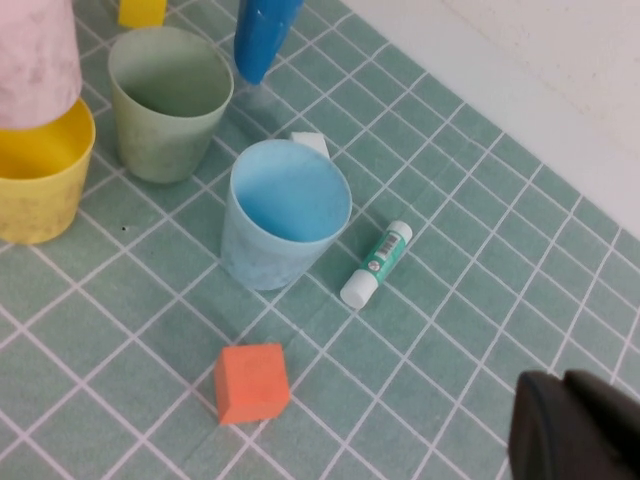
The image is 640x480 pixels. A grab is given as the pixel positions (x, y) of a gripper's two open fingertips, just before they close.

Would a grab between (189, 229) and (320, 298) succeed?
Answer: No

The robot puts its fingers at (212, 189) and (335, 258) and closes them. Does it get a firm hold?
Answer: Yes

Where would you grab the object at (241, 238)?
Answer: [[216, 182], [340, 248]]

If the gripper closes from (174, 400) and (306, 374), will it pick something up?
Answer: Yes

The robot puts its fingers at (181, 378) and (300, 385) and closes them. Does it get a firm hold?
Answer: Yes

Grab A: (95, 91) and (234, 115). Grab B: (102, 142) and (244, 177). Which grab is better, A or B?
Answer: A

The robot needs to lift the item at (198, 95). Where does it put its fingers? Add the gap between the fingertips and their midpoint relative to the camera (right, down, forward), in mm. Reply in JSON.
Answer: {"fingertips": [[96, 84], [233, 119]], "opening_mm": 90, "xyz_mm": [-97, -97, 404]}

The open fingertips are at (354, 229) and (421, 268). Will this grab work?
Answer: Yes

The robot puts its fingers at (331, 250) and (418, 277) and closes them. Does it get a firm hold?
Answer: No

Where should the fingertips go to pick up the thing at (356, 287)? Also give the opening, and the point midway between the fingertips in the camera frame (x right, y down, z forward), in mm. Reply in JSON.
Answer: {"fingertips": [[361, 236], [389, 296]], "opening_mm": 53, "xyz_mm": [47, 14, 461]}

